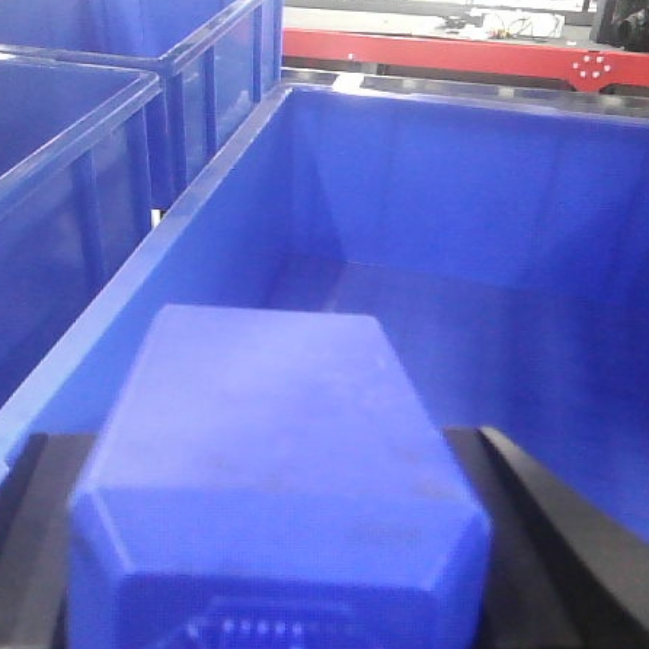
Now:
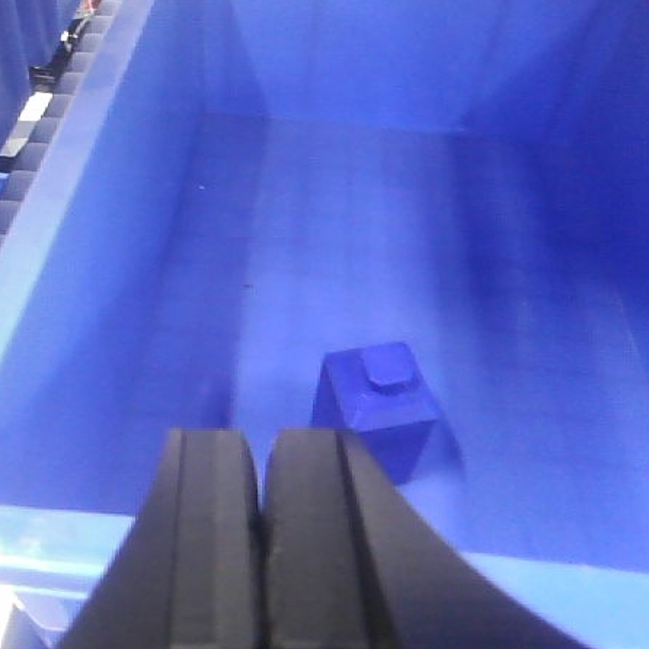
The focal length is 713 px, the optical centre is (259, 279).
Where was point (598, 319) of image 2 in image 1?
[630, 461]
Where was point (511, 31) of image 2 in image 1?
[562, 198]
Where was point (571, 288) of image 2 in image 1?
[606, 430]
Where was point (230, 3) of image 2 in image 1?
[316, 166]
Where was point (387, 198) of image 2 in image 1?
[441, 335]
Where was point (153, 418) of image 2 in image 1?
hidden
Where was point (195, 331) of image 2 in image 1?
hidden
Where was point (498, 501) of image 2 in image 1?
hidden
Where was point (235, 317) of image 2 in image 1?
hidden
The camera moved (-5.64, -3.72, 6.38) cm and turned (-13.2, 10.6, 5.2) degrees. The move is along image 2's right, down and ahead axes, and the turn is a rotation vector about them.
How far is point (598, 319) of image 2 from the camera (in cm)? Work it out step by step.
Match in image 1: (630, 461)
Lens distortion: small
Without the rotation = (630, 461) rotated by (13.2, -10.6, -5.2) degrees = (475, 261)
Disparity in x = 475 - 598 = -123 px
Pixels from centre = 475 - 259 = 216 px
Depth = (focal length * move right - pixels from centre * move ahead) / disparity = (713 * (-5.64) - 216 * 6.38) / (-123) = (-4021.32 - 1378.08) / (-123) = -5399.4 / (-123) = 43.9 cm
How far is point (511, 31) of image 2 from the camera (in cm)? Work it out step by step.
Match in image 1: (562, 198)
Lens distortion: small
Without the rotation = (562, 198) rotated by (13.2, -10.6, -5.2) degrees = (412, 12)
Disparity in x = 412 - 511 = -99 px
Pixels from centre = 412 - 259 = 153 px
Depth = (focal length * move right - pixels from centre * move ahead) / disparity = (713 * (-5.64) - 153 * 6.38) / (-99) = (-4021.32 - 976.14) / (-99) = -4997.46 / (-99) = 50.5 cm
